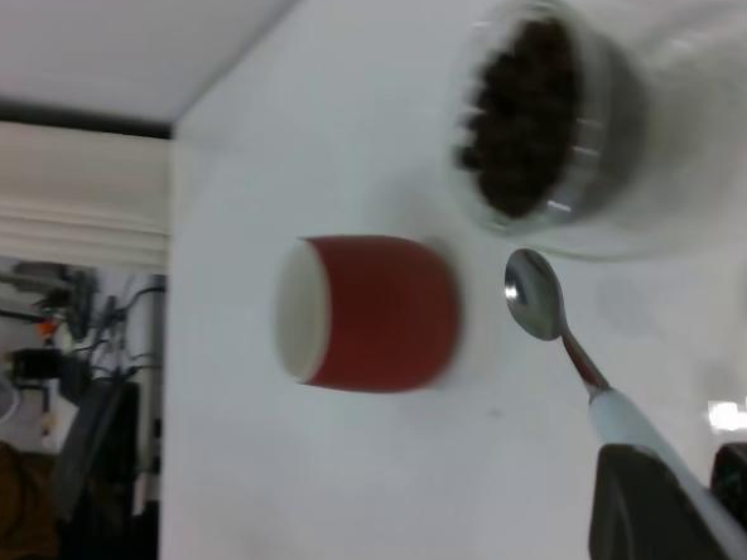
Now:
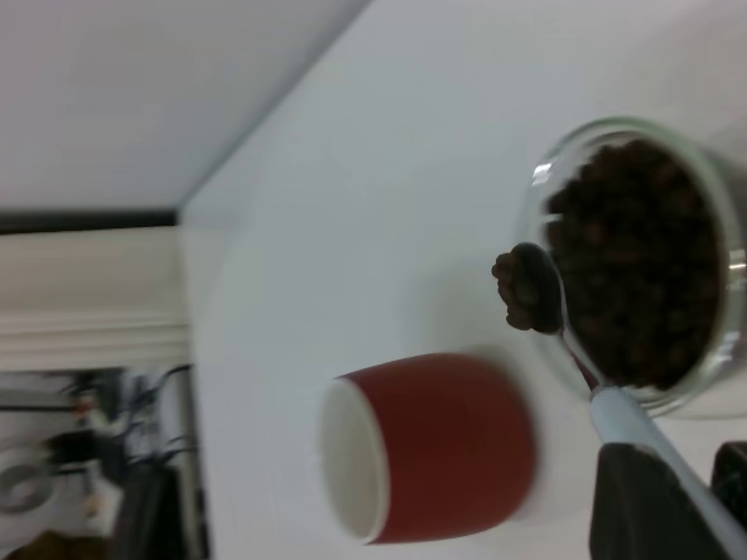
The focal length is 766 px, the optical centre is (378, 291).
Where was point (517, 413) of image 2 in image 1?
[447, 292]
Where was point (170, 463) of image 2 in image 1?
[132, 380]
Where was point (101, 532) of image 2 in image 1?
[52, 450]
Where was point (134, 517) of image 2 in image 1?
[90, 426]
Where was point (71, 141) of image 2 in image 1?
[82, 35]
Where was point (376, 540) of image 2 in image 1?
[310, 381]
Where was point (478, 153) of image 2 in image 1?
[449, 69]
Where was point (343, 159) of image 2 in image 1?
[333, 75]
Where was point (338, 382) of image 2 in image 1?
[299, 243]
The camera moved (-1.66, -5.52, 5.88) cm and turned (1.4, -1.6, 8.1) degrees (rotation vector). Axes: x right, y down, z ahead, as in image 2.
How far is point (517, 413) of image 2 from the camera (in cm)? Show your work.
Match in image 1: (447, 292)
Lens distortion: small
Corrected for the turn = (447, 292) rotated by (-1.4, 1.6, -8.1) degrees = (469, 299)
Disparity in y = 299 - 413 = -114 px
Pixels from centre = 299 - 291 = 8 px
Depth = (focal length * move down - pixels from centre * move ahead) / disparity = (766 * (-5.52) - 8 * 5.88) / (-114) = (-4228.32 - 47.04) / (-114) = -4275.36 / (-114) = 37.5 cm
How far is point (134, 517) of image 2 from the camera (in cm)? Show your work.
Match in image 1: (90, 426)
Lens distortion: small
Corrected for the turn = (90, 426) rotated by (-1.4, 1.6, -8.1) degrees = (136, 482)
Disparity in y = 482 - 517 = -35 px
Pixels from centre = 482 - 291 = 191 px
Depth = (focal length * move down - pixels from centre * move ahead) / disparity = (766 * (-5.52) - 191 * 5.88) / (-35) = (-4228.32 - 1123.08) / (-35) = -5351.4 / (-35) = 152.9 cm
